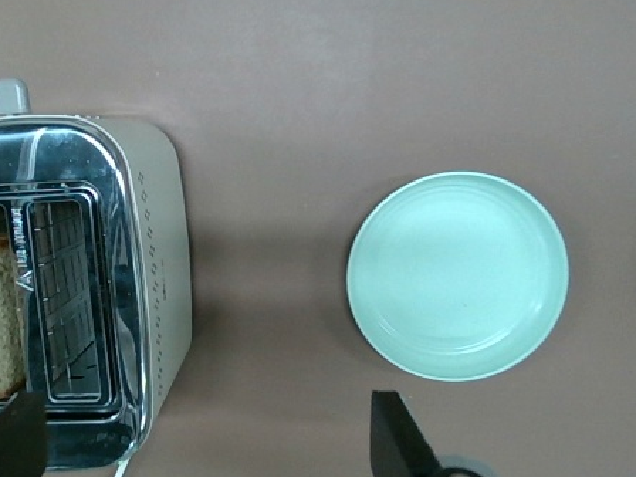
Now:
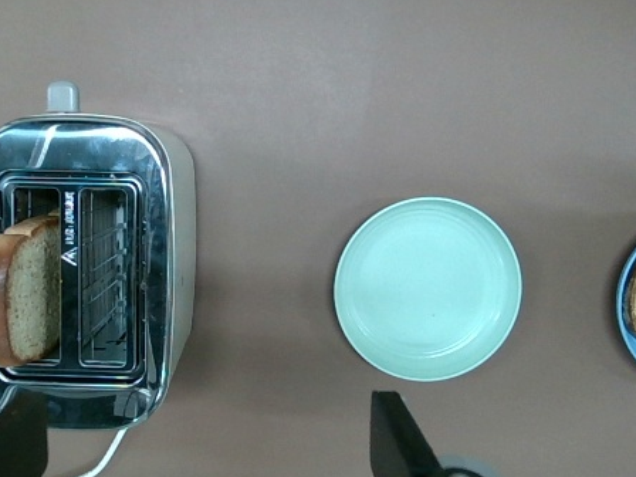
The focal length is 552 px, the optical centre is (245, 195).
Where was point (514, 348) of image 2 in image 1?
[563, 337]
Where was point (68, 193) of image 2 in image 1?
[15, 209]
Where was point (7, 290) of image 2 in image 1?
out of view
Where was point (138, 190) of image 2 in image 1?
[93, 199]
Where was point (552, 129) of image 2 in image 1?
[595, 80]
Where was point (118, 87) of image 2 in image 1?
[89, 76]
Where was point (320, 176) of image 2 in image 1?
[322, 158]
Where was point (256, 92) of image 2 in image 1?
[242, 68]
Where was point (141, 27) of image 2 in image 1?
[107, 6]
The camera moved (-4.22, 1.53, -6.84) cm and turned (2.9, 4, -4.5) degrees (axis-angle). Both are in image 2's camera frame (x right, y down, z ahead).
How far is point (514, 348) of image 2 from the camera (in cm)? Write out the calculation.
In image 1: (563, 337)
Lens distortion: small
Without the rotation = (563, 337) rotated by (-2.9, -4, 4.5) degrees = (505, 384)
Disparity in y = 384 - 348 = 36 px
Pixels from centre = 384 - 195 = 189 px
Depth = (focal length * move down - pixels from centre * move ahead) / disparity = (552 * 1.53 - 189 * (-6.84)) / 36 = (844.56 - (-1292.76)) / 36 = 2137.32 / 36 = 59.4 cm
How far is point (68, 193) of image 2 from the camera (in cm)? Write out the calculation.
In image 1: (15, 209)
Lens distortion: small
Without the rotation = (15, 209) rotated by (-2.9, -4, 4.5) degrees = (-34, 218)
Disparity in x = -34 - 68 = -102 px
Pixels from centre = -34 - 245 = -279 px
Depth = (focal length * move right - pixels from centre * move ahead) / disparity = (552 * (-4.22) - (-279) * (-6.84)) / (-102) = (-2329.44 - 1908.36) / (-102) = -4237.8 / (-102) = 41.5 cm
